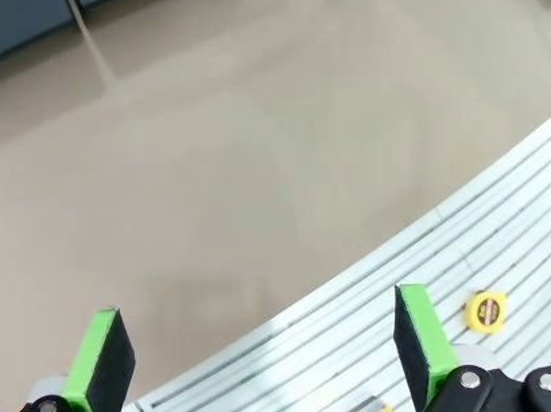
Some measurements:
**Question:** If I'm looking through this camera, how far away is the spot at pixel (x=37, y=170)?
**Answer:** about 47.1 centimeters

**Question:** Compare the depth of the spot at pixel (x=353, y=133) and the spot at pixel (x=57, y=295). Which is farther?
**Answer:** the spot at pixel (x=353, y=133)

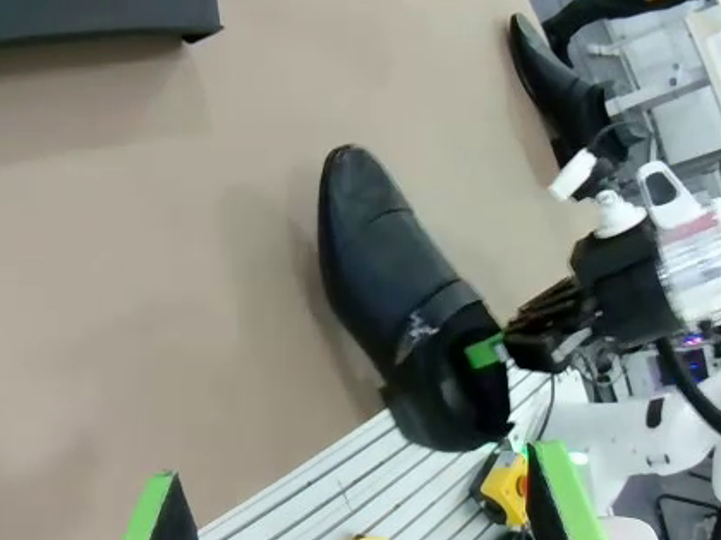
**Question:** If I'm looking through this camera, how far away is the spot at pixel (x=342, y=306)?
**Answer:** about 51.3 centimeters

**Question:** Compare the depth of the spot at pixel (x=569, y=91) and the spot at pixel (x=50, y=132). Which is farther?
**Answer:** the spot at pixel (x=569, y=91)

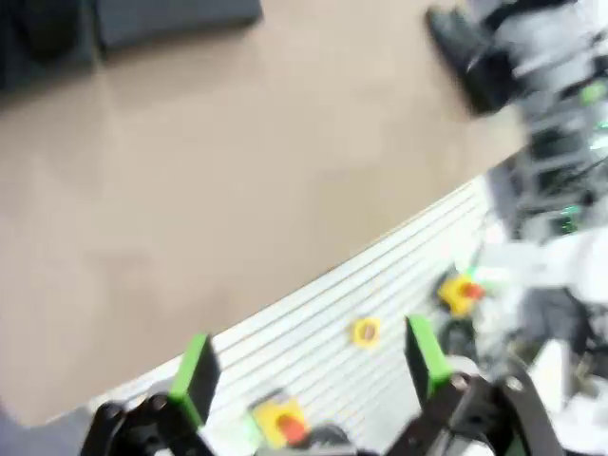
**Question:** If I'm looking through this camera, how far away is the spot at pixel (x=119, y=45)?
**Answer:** about 31.4 centimeters

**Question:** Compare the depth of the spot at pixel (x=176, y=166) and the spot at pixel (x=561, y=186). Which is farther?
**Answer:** the spot at pixel (x=561, y=186)

